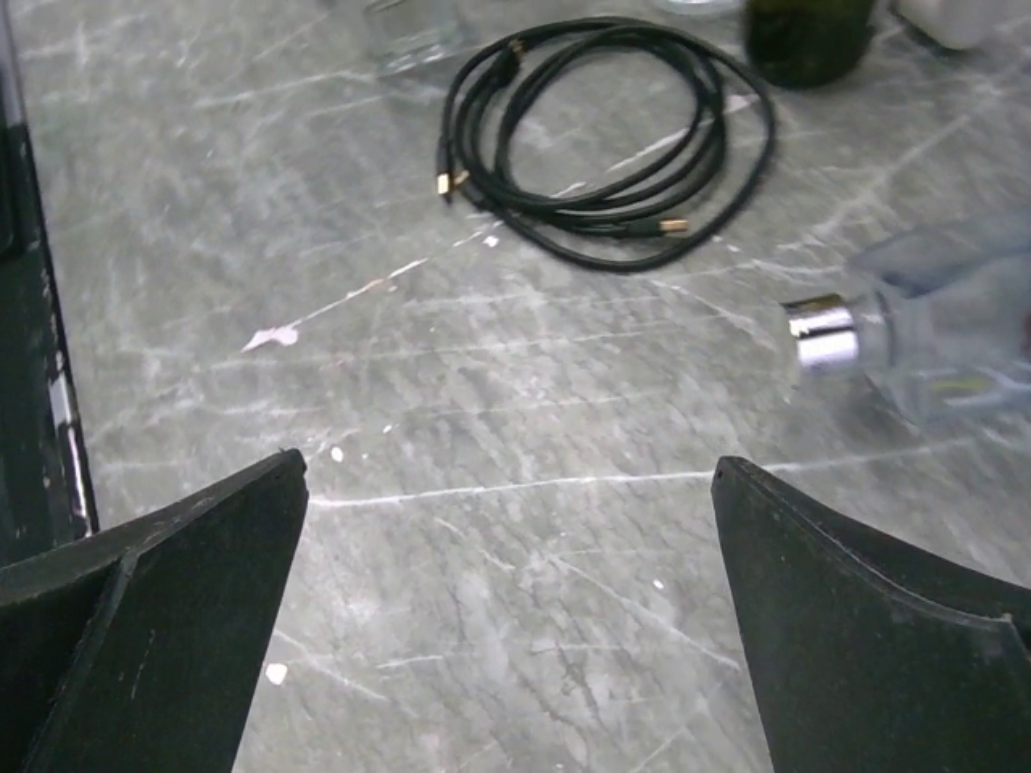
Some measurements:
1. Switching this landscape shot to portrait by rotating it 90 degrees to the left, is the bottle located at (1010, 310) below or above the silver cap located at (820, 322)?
above
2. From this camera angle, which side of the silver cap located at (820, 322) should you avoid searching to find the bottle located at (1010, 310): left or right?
left
